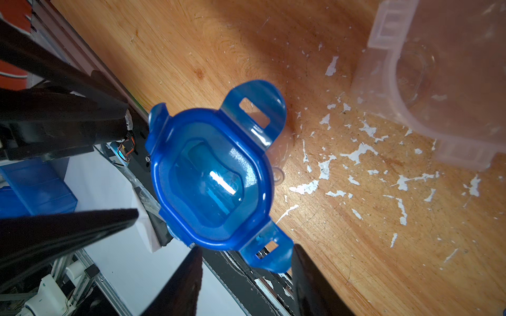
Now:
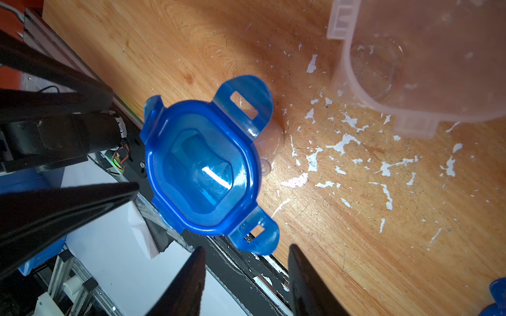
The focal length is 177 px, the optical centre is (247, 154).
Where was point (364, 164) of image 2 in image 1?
[380, 176]
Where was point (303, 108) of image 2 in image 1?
[318, 112]
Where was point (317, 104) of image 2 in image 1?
[334, 109]
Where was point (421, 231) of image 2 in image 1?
[435, 249]
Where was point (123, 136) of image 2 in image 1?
[129, 128]
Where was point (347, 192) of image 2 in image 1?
[359, 203]
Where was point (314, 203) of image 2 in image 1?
[323, 212]
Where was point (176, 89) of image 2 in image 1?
[186, 83]
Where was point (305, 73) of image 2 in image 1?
[324, 75]
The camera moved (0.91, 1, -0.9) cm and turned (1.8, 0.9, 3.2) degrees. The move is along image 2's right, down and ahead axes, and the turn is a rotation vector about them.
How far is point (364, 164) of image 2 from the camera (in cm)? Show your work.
Match in image 1: (380, 176)
Lens distortion: small
Corrected for the turn = (380, 176) rotated by (-1.8, -0.9, -3.2) degrees = (377, 174)
Disparity in x = 377 − 364 = 13 px
Pixels from centre = 377 − 247 = 130 px
Depth = (focal length × move right − pixels from centre × move ahead) ÷ disparity = (177 × 0.91 − 130 × (-0.9)) ÷ 13 = (161.07 − (-117)) ÷ 13 = 278.07 ÷ 13 = 21.4 cm
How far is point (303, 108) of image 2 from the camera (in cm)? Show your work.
Match in image 1: (318, 112)
Lens distortion: small
Corrected for the turn = (318, 112) rotated by (-1.8, -0.9, -3.2) degrees = (312, 114)
Disparity in x = 312 − 303 = 9 px, too small to triangulate
Depth by eye ≈ 22.1 cm
